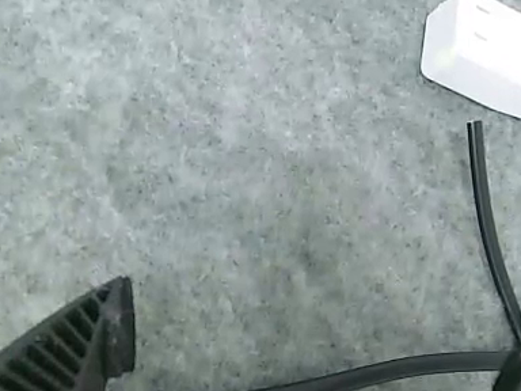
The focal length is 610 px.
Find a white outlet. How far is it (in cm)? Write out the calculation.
Position in the image: (495, 52)
Opposite edges: (475, 101), (519, 13)
Size in pixels = √((519 − 475)² + (101 − 13)²) = 98 px
Actual size ≈ 3.4 cm
Distance from the camera = focal length × actual size ÷ size in pixels = 610 × 3.4 ÷ 98 = 21.2 cm
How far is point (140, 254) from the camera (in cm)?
16.2
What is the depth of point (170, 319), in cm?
15.9
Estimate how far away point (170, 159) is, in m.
0.174
